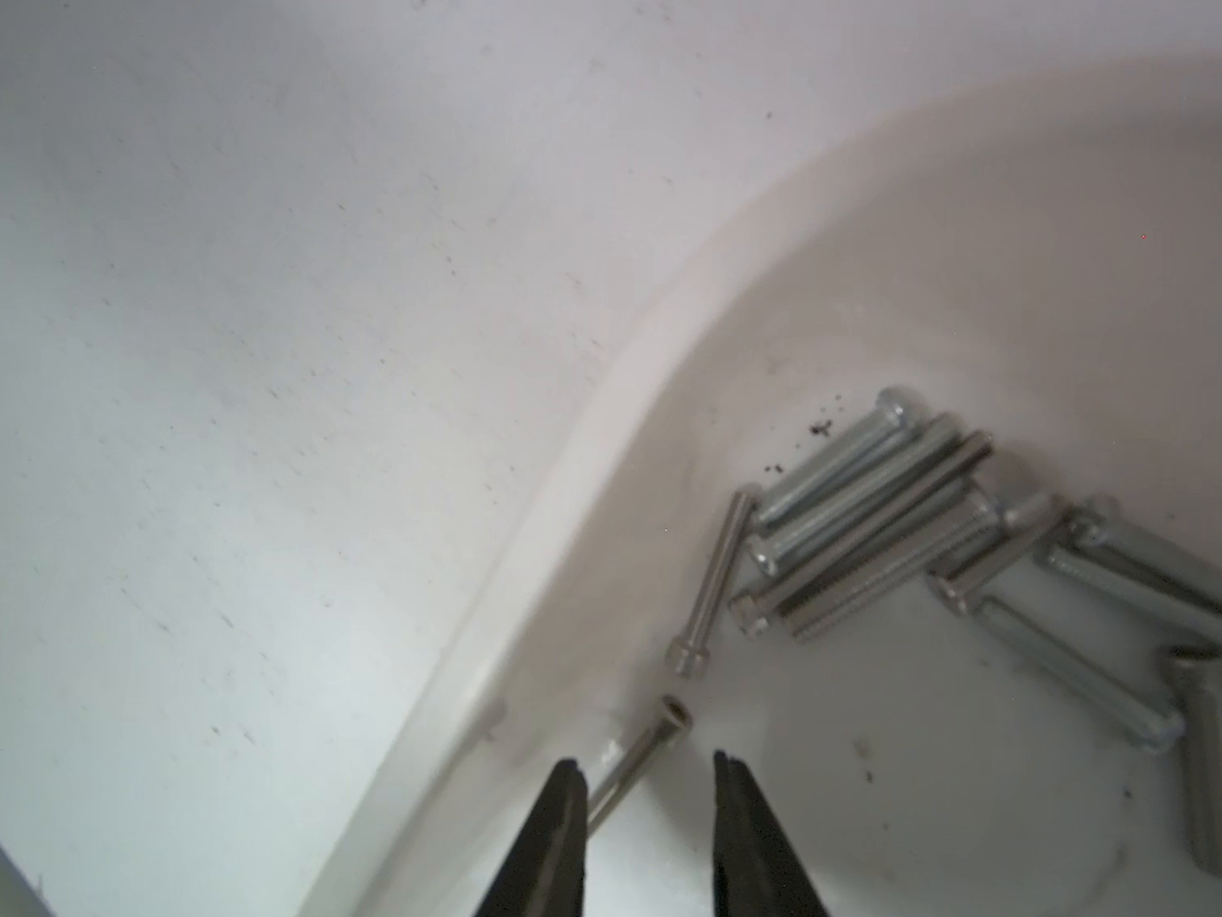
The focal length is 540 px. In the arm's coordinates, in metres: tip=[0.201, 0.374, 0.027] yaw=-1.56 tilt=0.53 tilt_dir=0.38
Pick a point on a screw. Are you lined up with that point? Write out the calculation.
Screw: at (1153, 723)
Going straight down, the gripper lands at: (654, 749)
Offset right in the image ≈ 0.087 m
Offset up in the image ≈ 0.013 m
Image right, in the arm's axes = (cos(yaw), sin(yaw)) = (cos(-1.56), sin(-1.56)) = (0.011, -1.000)
Image up, in the arm's axes = (-sin(yaw), cos(yaw)) = (1.000, 0.011)
Move = offset right · image right + offset up · image up = 0.087 · (0.011, -1.000) + 0.013 · (1.000, 0.011) = (0.014, -0.087) m
Target = tip + move = (0.201, 0.374) + (0.014, -0.087) = (0.215, 0.287) m
Length of the move = √(0.014² + (-0.087)²) = 0.088 m
Lined up (within 0.02 m)? 0.088 ≥ 0.02, so no
